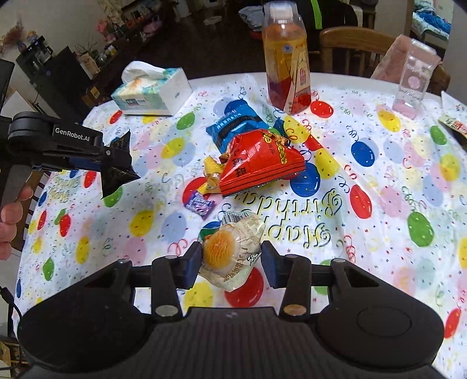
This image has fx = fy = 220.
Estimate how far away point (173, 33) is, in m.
2.723
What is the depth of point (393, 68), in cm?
44.6
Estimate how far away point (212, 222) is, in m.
0.280
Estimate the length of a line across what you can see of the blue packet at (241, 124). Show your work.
Real span ~ 8.1 cm
Endpoints: (214, 143), (257, 114)
Apparent span = sqrt((257 - 214)**2 + (143 - 114)**2) = 52 px
